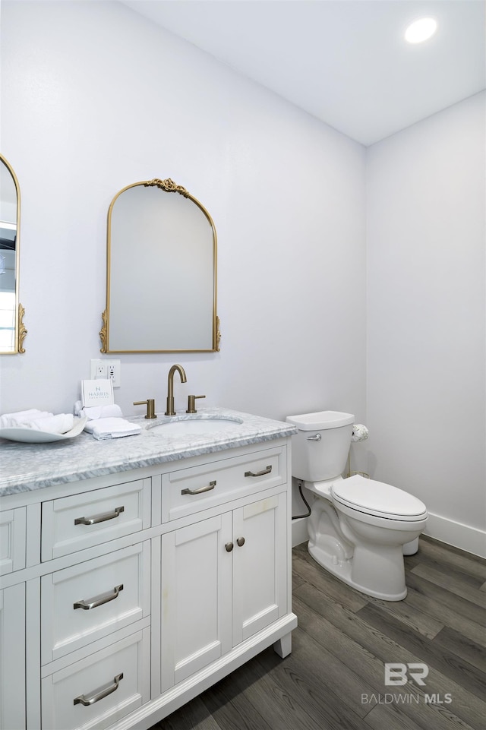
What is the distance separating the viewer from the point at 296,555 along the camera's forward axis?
209 centimetres

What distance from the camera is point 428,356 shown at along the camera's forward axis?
2326 millimetres

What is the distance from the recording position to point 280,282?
208cm

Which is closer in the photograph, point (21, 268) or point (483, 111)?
point (21, 268)

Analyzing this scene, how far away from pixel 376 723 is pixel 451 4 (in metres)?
2.83

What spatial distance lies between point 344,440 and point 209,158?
1694 millimetres

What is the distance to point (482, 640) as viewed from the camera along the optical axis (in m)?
1.47

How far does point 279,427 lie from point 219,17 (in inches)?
72.5

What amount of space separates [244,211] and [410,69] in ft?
3.90

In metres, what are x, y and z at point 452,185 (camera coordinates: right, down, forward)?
(1.30, -1.12, 2.19)

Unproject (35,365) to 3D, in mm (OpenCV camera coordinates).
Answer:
(-770, 0, 1302)

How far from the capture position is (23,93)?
50.5 inches

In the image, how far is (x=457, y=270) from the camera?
218 cm

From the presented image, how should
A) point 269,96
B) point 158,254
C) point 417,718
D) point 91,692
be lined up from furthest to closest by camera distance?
1. point 269,96
2. point 158,254
3. point 417,718
4. point 91,692

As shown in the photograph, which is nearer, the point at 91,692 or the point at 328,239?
the point at 91,692

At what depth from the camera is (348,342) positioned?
2.52 metres

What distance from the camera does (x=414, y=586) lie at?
5.99 ft

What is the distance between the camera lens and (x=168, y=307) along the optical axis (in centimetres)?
166

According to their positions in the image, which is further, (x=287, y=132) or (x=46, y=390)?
(x=287, y=132)

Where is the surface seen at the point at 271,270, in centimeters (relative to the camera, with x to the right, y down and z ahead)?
(17, -55, 204)

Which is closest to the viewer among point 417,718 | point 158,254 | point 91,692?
point 91,692

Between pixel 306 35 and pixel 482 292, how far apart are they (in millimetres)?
1646

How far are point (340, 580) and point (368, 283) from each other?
1.97 metres
